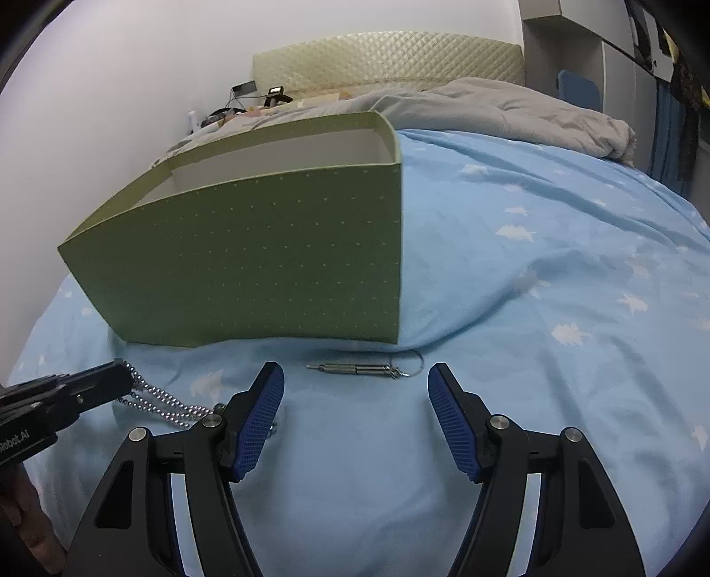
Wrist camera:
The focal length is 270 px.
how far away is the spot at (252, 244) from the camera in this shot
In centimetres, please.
11 centimetres
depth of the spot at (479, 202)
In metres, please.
0.27 metres
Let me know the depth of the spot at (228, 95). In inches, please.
53 inches
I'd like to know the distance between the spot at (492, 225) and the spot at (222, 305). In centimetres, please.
24 centimetres
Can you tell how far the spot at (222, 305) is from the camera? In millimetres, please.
137 millimetres
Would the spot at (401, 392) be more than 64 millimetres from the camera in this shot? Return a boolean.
true
